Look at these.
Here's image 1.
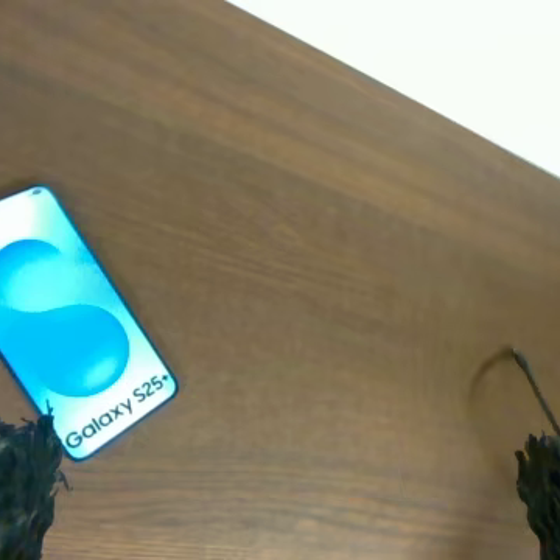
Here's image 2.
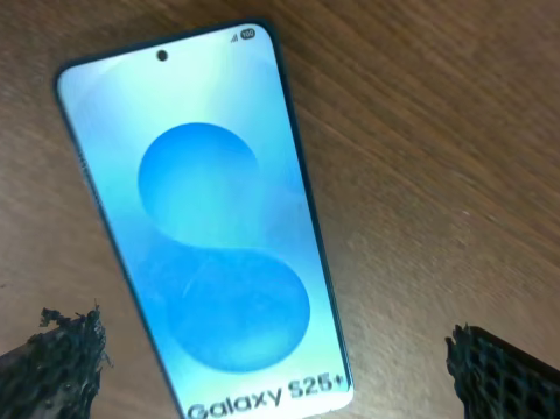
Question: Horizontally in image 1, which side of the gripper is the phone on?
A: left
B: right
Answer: A

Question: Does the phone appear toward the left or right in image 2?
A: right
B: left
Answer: B

